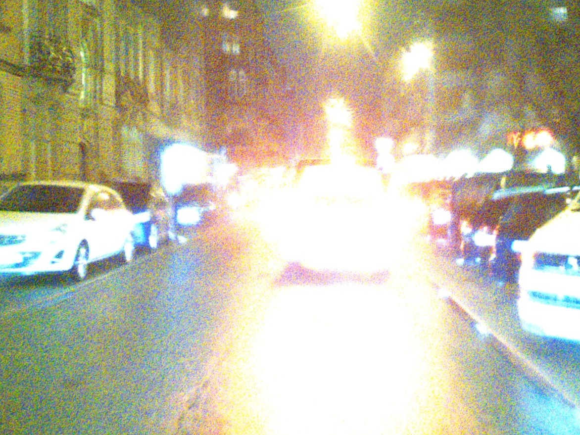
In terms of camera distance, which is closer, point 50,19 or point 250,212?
point 50,19

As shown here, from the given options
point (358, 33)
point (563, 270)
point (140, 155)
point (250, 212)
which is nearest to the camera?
point (563, 270)

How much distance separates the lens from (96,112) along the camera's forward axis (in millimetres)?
27566

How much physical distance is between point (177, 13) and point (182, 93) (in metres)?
4.76

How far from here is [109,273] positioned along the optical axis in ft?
43.7

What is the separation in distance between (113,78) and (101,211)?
1629cm

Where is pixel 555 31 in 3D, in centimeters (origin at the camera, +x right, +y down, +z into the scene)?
(1059, -704, 3092)

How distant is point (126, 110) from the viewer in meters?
30.4

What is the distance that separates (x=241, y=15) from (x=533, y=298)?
224ft

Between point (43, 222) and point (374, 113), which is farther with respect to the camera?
point (374, 113)

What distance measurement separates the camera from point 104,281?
1263cm

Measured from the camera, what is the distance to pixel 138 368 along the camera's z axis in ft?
22.8

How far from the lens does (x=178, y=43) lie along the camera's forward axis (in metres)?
38.4

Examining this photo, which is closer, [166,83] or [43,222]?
[43,222]

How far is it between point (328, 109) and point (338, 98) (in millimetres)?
664

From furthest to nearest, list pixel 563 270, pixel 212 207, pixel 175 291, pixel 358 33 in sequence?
pixel 358 33
pixel 212 207
pixel 175 291
pixel 563 270

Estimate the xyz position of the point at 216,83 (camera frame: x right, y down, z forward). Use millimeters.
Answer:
(-6540, -11355, 71291)

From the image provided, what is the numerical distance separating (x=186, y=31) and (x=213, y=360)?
3835 centimetres

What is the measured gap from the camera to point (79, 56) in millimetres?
24870

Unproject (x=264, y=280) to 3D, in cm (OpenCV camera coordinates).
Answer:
(-40, 96, 1283)

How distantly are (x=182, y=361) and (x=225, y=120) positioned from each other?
65.1m

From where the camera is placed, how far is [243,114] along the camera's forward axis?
72.9m

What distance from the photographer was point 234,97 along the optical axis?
235 ft
